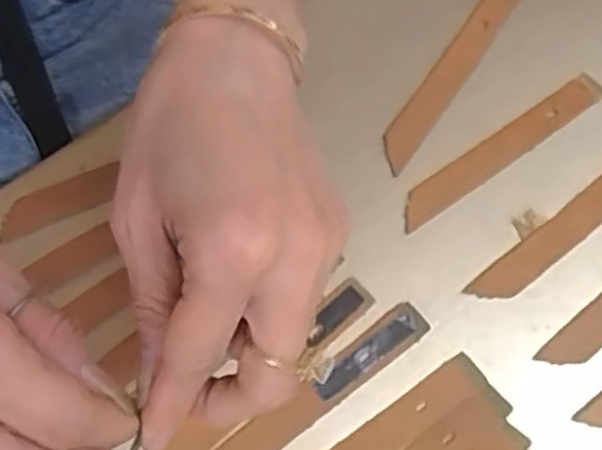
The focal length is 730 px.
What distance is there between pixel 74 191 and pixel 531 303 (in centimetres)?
21.9

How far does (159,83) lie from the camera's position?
0.22m

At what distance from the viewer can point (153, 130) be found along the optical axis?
21.7cm

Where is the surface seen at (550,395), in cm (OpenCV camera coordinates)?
(10.7, 7.4, 33.3)

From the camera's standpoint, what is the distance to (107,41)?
1.522 ft

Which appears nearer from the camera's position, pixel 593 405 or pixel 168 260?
pixel 168 260

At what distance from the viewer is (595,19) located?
40.1 centimetres

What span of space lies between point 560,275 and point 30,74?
31.9 centimetres

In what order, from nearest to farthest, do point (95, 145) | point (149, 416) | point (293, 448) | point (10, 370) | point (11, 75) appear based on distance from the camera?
point (10, 370) < point (149, 416) < point (293, 448) < point (95, 145) < point (11, 75)

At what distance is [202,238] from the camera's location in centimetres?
19.2

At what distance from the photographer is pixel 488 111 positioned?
376 mm

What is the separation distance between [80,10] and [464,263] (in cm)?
28.9

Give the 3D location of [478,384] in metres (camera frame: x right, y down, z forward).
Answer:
(0.076, 0.069, 0.329)

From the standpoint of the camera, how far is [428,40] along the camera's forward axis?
0.39m

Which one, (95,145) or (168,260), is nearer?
(168,260)

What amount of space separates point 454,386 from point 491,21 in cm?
19.1

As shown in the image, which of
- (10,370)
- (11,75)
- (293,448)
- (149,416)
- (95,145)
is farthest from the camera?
(11,75)

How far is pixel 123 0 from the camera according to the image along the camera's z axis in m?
0.47

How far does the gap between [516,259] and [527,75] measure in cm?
10.0

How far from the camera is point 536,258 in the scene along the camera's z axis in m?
0.35

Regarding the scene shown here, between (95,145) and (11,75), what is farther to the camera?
(11,75)

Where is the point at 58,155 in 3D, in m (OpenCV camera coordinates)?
(-0.121, -0.034, 0.351)

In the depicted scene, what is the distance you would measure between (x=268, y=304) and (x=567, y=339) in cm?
18.6
